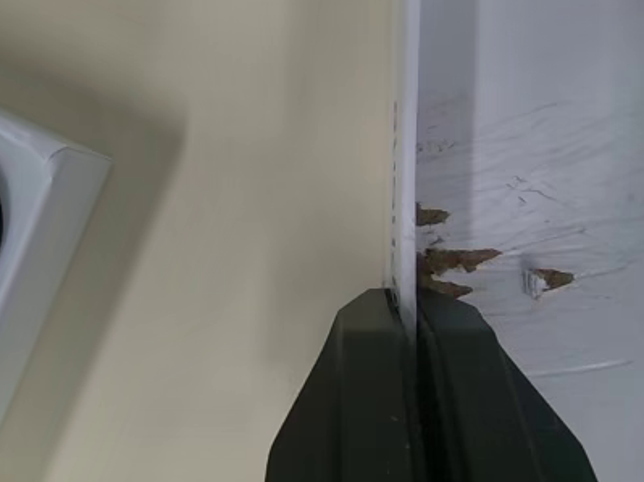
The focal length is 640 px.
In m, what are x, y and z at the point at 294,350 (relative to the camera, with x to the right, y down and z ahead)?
(-0.005, 0.019, 0.108)

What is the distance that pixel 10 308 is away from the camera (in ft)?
0.310

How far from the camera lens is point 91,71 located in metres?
0.103

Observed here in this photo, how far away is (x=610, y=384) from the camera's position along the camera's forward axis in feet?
0.355

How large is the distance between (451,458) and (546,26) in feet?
0.249

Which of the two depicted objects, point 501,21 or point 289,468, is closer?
point 289,468

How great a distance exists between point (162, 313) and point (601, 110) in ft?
0.269

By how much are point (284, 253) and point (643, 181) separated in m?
0.062

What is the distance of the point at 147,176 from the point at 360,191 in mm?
35

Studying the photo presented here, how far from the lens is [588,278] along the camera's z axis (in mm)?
107

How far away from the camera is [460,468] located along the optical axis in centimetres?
6.1

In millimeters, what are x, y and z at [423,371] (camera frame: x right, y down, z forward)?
(12, 16, 76)

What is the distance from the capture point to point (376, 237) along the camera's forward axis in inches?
4.07

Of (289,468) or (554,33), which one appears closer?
(289,468)

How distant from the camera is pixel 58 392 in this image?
10.8 centimetres

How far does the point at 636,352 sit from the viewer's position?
0.109m

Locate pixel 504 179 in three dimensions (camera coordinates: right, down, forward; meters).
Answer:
(0.030, -0.010, 0.105)

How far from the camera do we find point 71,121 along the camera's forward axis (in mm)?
103

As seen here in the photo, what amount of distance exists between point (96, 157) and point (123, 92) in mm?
12

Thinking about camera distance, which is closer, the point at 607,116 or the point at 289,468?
the point at 289,468

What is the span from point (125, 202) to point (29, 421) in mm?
42
